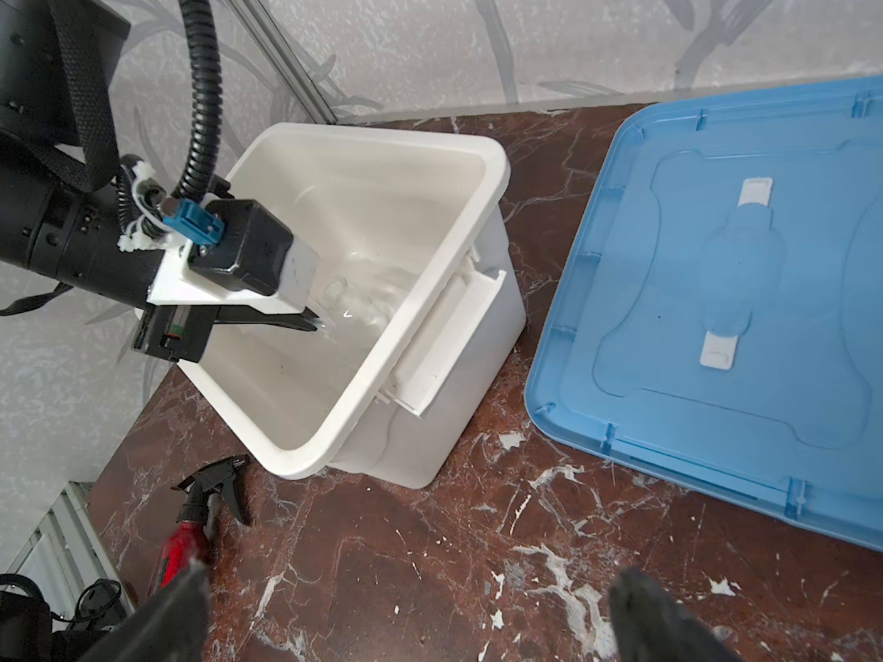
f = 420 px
[request] Is the red spray bottle right or left of the gripper's fingertips from this viewpoint?
[reply] left
[request] how far and which way, in camera directions (left/right, up/down, forward/back), is the blue lid at (793, 239) from the white bin at (388, 200)? I need it in m. Count left and up and forward as positive.
[reply] [-0.307, -0.056, -0.091]
[request] which way does the blue lid move in the image to get to the red spray bottle, up or down?
[reply] down
